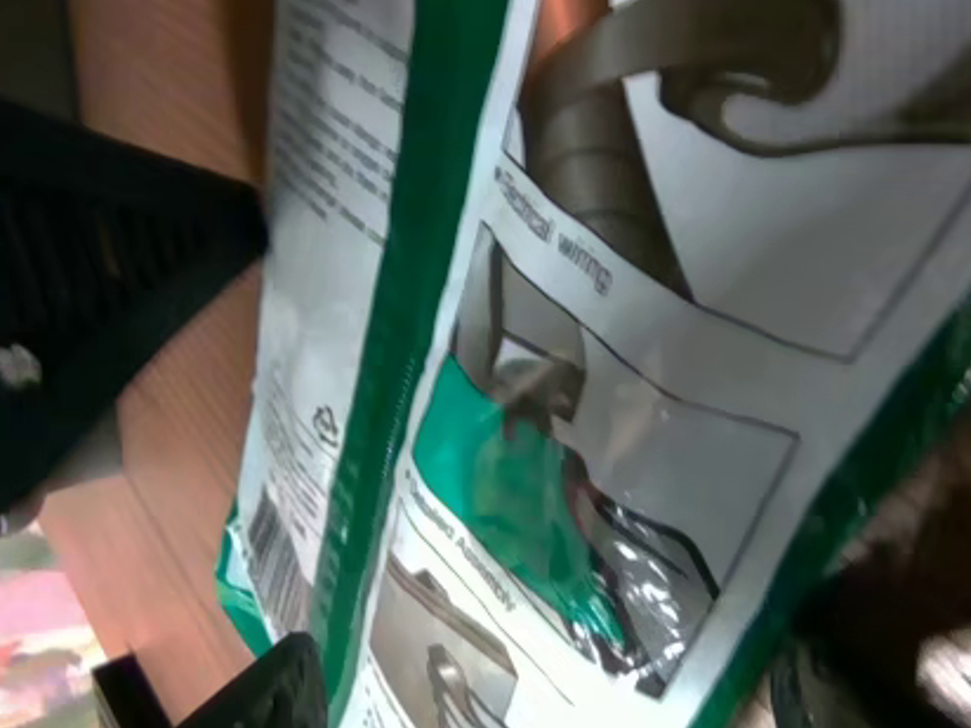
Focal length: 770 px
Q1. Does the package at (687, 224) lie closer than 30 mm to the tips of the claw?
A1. no

